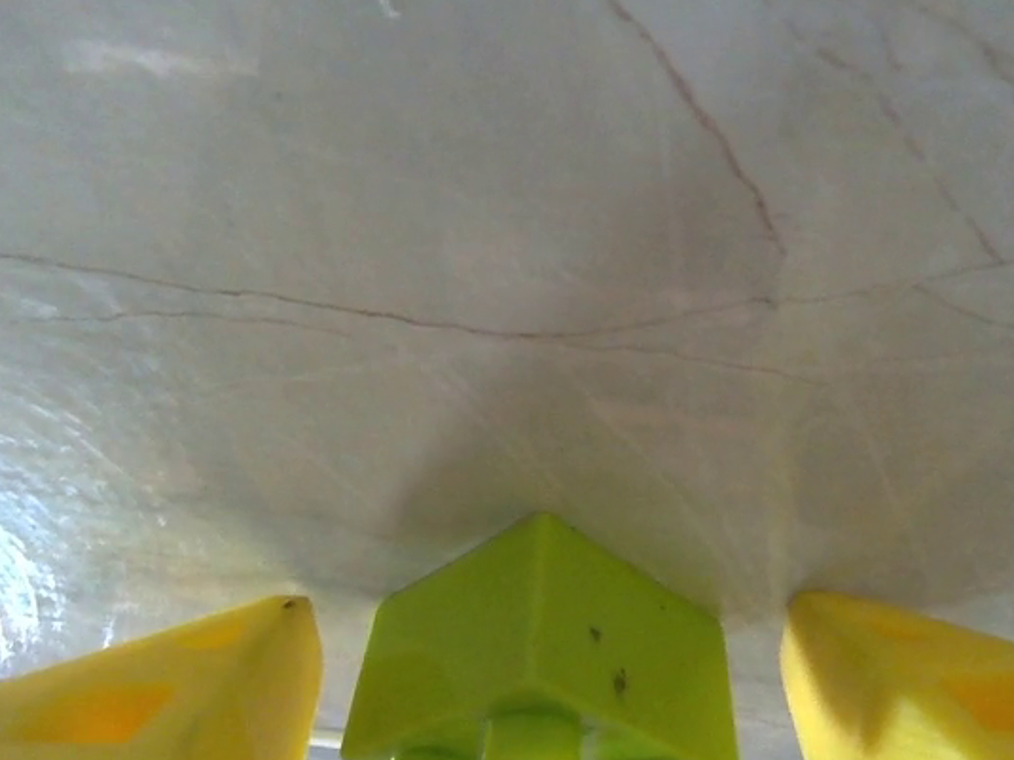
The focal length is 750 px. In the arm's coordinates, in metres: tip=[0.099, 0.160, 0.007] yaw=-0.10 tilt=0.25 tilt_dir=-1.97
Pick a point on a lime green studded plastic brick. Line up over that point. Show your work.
Lime green studded plastic brick: at (535, 671)
Spot straight below the gripper: (549, 631)
Error right in the image ≈ 0.000 m
Error up in the image ≈ 0.019 m, ignoring height (the point only appears below the landing spot because of the viewpoint)
Image right, in the arm's axes = (cos(yaw), sin(yaw)) = (cos(-0.10), sin(-0.10)) = (0.995, -0.100)
Image up, in the arm's axes = (-sin(yaw), cos(yaw)) = (0.100, 0.995)
Move = error right * image right + error up * image up = 0.000 * (0.995, -0.100) + 0.019 * (0.100, 0.995) = (0.002, 0.019) m
New position = tip + move = (0.099, 0.160) + (0.002, 0.019) = (0.101, 0.179) m
Length of the move = sqrt(0.002^2 + 0.019^2) = 0.019 m
Lined up before moving (within 0.02 m)? 0.019 < 0.02, so yes
